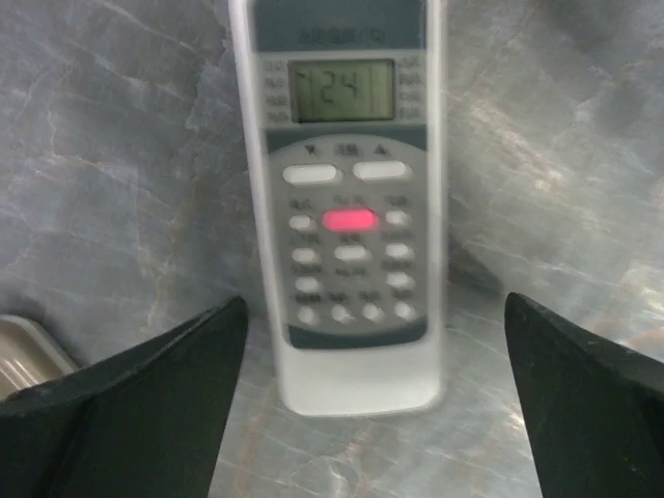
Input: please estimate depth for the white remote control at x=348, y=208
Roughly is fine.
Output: 5 inches
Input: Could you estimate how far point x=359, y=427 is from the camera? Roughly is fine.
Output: 7 inches
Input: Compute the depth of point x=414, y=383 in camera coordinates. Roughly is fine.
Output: 6 inches
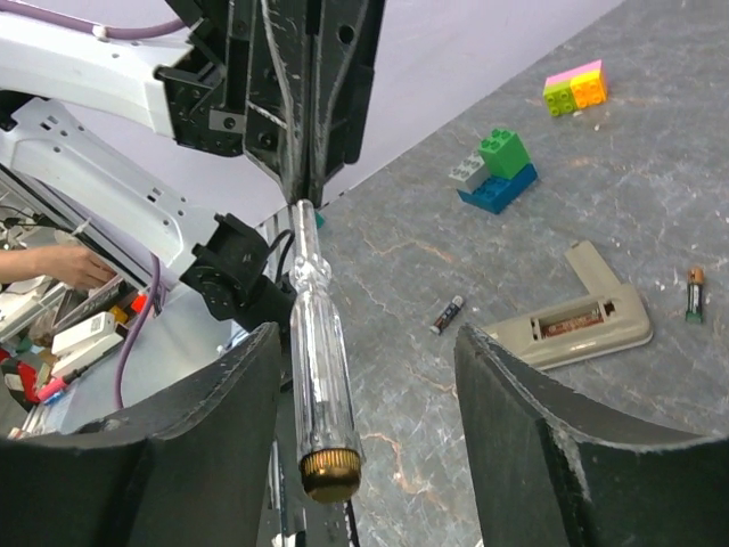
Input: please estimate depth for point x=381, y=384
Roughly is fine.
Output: 18 inches
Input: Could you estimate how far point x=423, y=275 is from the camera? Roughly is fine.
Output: 21 inches
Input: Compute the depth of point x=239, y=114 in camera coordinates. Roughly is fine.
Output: 10 inches
